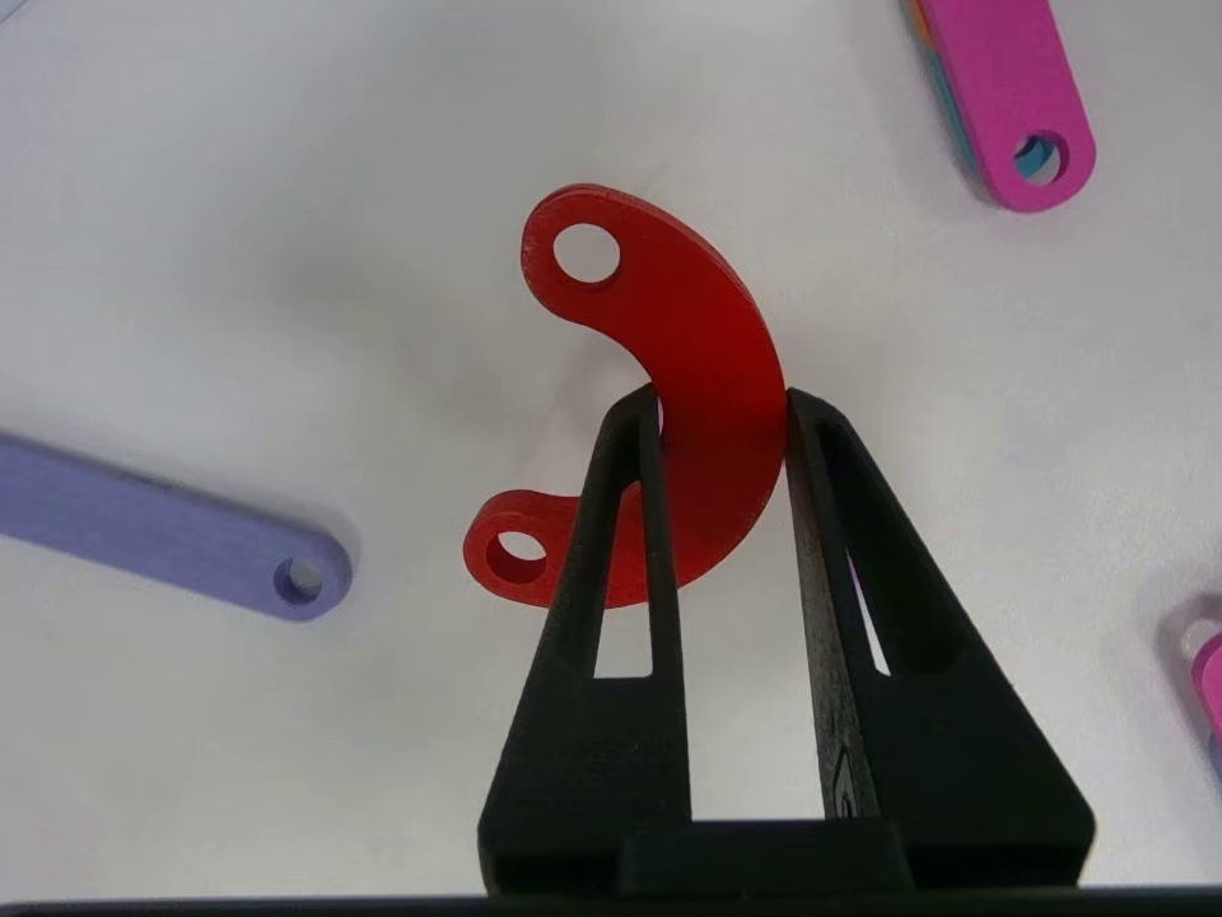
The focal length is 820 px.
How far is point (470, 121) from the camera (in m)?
0.16
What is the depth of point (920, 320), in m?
0.16
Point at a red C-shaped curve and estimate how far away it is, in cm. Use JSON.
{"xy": [674, 305], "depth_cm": 12.2}
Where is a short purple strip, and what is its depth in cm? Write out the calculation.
Position in the image: (131, 525)
Edge pixels: (124, 569), (152, 477)
Apparent size = √((152 - 124)² + (569 - 477)²) = 96 px
Physical size ≈ 2.0 cm
Depth = focal length × physical size / apparent size = 820 × 2.0 / 96 = 17.1 cm
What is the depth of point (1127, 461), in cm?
16.2
